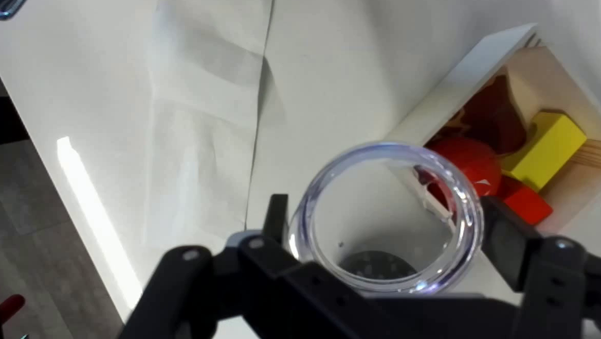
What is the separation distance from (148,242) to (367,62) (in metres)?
0.234

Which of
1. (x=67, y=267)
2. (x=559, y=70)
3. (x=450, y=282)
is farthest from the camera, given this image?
(x=67, y=267)

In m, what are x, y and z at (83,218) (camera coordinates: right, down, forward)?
(-0.177, 0.040, 0.313)

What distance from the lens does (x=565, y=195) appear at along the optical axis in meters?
0.295

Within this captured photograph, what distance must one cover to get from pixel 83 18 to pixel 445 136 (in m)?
0.290

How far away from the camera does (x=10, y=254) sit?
121.1cm

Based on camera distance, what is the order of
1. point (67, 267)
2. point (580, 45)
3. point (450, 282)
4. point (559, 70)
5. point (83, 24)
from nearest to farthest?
point (450, 282) < point (559, 70) < point (83, 24) < point (580, 45) < point (67, 267)

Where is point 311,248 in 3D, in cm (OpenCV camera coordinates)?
(0.5, 3.3, 16.0)

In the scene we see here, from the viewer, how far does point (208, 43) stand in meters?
0.289

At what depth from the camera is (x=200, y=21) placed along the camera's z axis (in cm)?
28.6

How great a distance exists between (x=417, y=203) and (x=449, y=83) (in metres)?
0.106

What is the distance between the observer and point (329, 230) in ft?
1.080

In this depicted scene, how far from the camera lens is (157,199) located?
31.1 cm

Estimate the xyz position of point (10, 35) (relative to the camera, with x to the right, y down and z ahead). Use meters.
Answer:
(-0.211, -0.098, 0.281)

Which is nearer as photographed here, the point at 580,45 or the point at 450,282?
the point at 450,282

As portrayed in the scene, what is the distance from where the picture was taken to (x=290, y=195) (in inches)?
12.62

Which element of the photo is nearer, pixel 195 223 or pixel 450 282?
pixel 450 282

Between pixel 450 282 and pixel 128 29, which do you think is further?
pixel 128 29

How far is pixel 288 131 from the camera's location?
12.19 inches

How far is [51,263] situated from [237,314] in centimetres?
137.7

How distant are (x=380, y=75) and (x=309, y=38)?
0.065 metres

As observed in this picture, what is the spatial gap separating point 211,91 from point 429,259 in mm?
240

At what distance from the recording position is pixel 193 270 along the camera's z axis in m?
0.103
